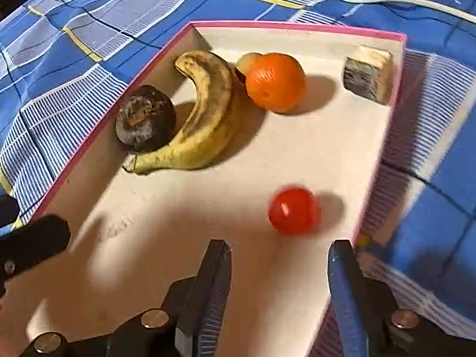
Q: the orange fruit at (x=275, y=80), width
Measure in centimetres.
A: about 3.8 centimetres
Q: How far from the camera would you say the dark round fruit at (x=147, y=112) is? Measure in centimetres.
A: about 23.3 centimetres
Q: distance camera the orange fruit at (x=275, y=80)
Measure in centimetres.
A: about 22.0 centimetres
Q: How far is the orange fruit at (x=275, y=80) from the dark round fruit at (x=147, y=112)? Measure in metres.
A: about 0.089 metres
